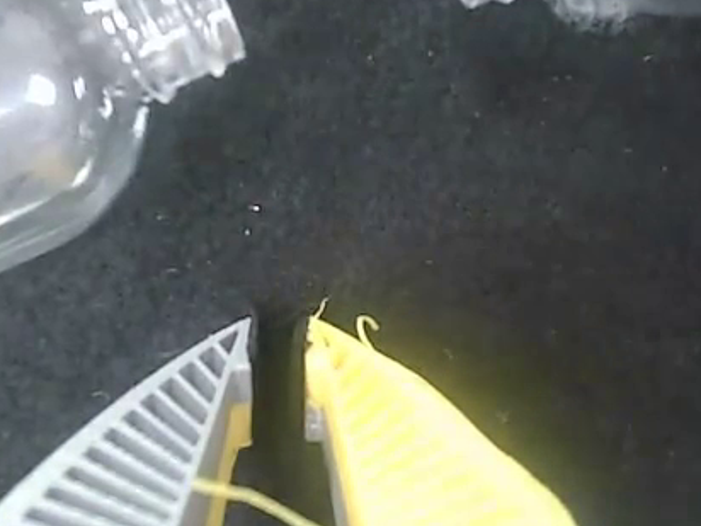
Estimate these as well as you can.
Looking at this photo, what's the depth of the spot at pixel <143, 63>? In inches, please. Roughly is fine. 5 in
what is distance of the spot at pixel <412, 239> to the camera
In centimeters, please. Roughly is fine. 13 cm
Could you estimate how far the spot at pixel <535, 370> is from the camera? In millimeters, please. 136 mm
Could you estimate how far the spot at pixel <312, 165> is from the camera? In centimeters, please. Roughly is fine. 13 cm
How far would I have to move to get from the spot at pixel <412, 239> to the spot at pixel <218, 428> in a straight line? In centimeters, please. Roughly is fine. 5 cm
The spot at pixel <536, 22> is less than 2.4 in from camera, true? no
